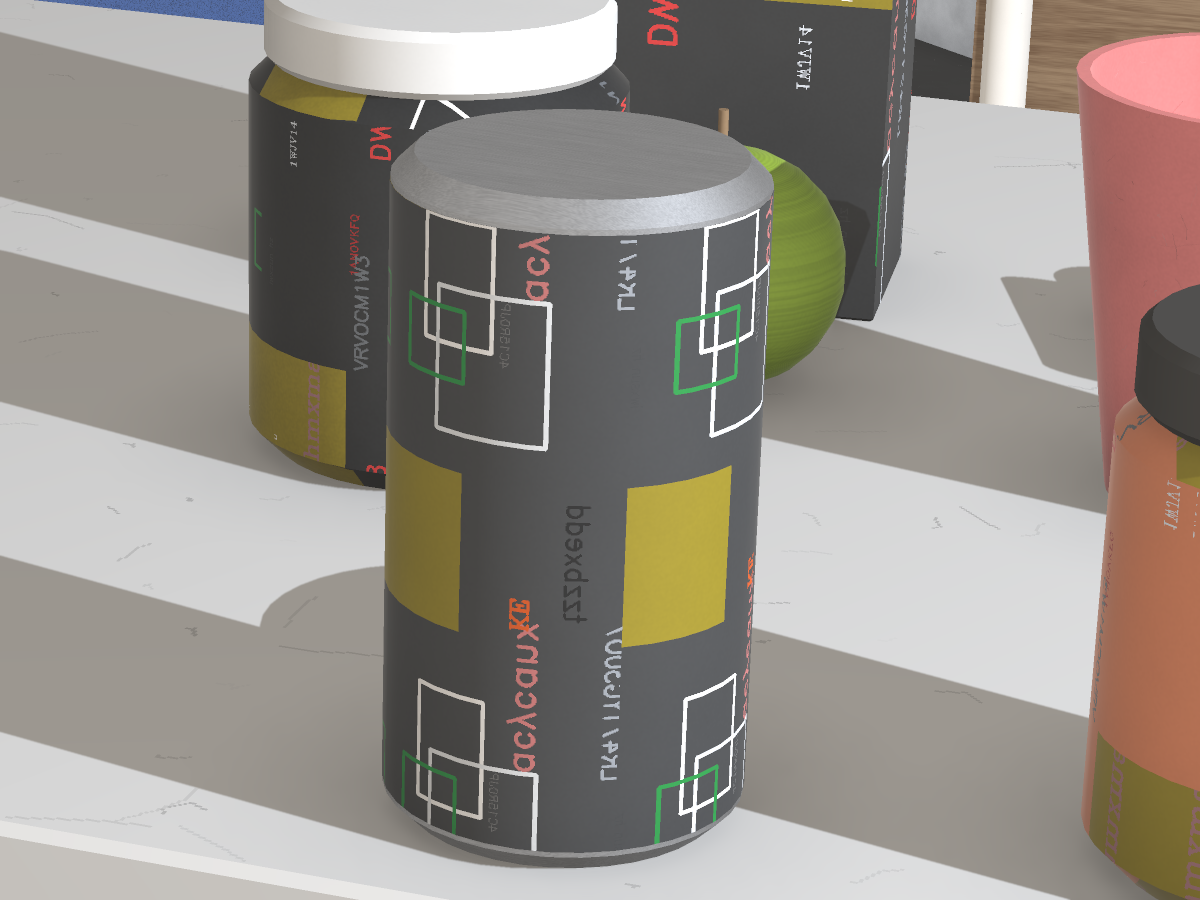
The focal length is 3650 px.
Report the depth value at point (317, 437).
Roughly 810 mm.
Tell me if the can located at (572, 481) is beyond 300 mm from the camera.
yes
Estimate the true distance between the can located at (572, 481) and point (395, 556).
My estimate is 43 mm.
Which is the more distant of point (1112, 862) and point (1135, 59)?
Point (1135, 59) is further away.
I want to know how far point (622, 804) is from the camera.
Point (622, 804) sits about 634 mm away.
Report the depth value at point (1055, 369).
It's about 908 mm away.
